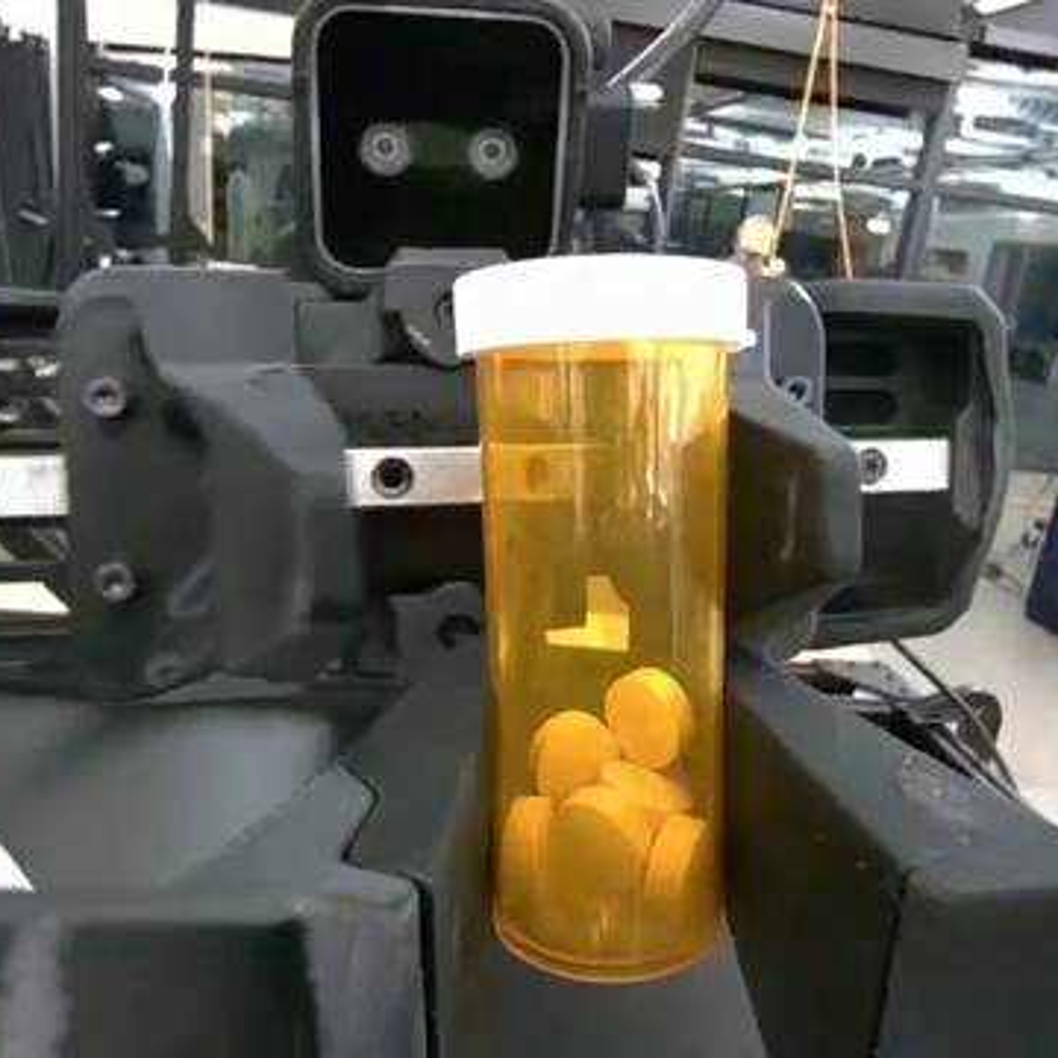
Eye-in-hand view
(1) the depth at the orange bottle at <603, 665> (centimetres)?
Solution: 8.7 cm
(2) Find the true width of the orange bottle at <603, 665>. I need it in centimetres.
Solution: 2.2 cm
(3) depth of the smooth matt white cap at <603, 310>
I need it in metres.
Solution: 0.084 m
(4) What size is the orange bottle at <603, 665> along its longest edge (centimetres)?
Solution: 6.6 cm
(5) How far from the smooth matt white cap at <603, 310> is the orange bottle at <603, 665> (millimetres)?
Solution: 32 mm
